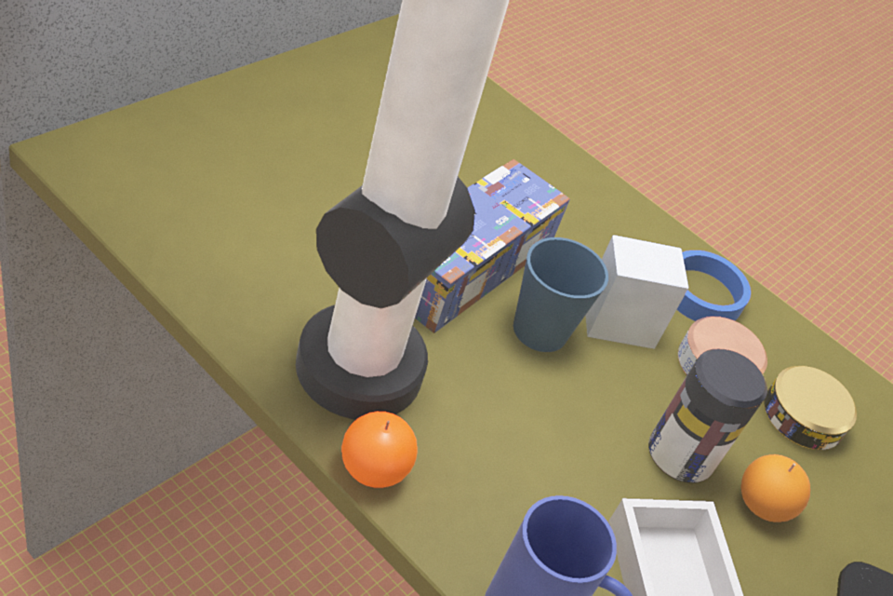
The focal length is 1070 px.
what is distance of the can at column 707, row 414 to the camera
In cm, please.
about 92.2 centimeters

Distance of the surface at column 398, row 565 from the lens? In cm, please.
about 88.4 centimeters

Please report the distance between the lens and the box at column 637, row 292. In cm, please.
about 104.5 centimeters

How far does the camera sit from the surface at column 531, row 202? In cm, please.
about 110.5 centimeters

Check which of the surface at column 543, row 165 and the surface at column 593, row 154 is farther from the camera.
the surface at column 593, row 154

